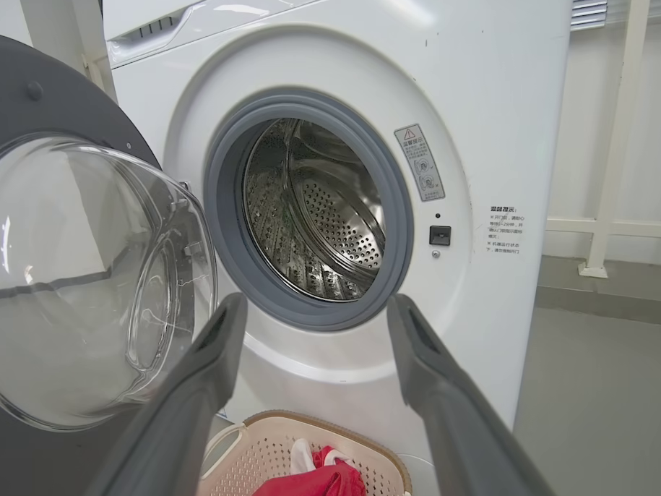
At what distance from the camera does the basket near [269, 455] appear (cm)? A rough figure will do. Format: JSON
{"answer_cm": 57}
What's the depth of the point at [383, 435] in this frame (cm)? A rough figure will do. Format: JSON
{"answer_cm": 50}
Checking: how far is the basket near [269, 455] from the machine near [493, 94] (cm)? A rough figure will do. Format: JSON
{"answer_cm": 60}
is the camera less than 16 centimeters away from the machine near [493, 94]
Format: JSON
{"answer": false}
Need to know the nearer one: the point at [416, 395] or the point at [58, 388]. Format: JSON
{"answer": "point at [416, 395]"}
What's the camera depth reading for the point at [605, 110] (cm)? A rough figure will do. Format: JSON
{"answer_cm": 113}
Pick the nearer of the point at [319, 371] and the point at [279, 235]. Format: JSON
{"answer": "point at [319, 371]"}
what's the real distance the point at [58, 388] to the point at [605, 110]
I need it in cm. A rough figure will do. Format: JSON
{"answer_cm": 146}
